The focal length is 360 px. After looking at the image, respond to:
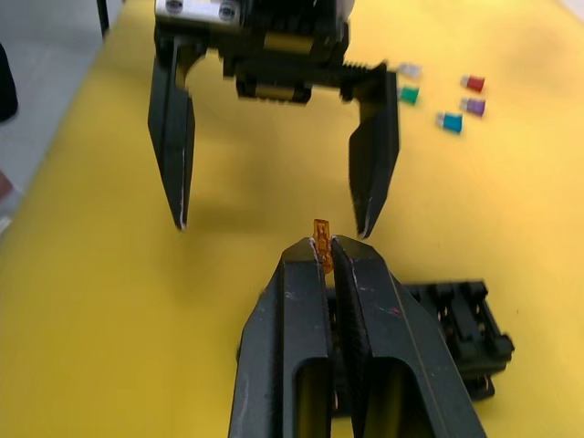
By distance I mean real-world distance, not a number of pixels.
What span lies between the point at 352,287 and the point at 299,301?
0.012 meters

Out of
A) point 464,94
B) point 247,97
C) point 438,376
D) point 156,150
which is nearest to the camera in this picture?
point 438,376

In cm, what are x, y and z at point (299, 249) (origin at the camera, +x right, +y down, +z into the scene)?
(0.2, 0.7, 8.7)

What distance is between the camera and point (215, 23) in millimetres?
139

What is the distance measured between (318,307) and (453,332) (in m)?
0.095

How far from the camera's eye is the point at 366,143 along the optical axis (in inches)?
6.12

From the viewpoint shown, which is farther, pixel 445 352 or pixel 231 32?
pixel 231 32

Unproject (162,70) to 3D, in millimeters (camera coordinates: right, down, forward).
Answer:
(-51, -59, 141)

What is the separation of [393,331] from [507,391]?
0.133 metres

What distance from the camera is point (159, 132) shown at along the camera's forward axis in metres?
0.136

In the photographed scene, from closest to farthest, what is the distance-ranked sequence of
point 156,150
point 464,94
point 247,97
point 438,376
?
point 438,376
point 156,150
point 247,97
point 464,94

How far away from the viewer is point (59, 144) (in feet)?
0.661

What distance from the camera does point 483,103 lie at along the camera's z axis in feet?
0.962

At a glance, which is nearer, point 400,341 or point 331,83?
point 400,341

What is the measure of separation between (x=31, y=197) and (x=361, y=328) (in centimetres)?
18.5

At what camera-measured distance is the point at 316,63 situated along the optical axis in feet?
0.509

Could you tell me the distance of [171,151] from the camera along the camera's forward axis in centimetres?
13.6

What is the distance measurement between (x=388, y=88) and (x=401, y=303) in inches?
4.41

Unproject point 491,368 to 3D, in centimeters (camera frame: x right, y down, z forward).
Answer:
(7.5, 5.6, 13.3)

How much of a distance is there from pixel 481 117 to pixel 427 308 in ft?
0.708

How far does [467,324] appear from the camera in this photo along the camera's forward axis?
0.137 m

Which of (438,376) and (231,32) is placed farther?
(231,32)

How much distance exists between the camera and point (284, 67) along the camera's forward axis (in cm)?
16.0
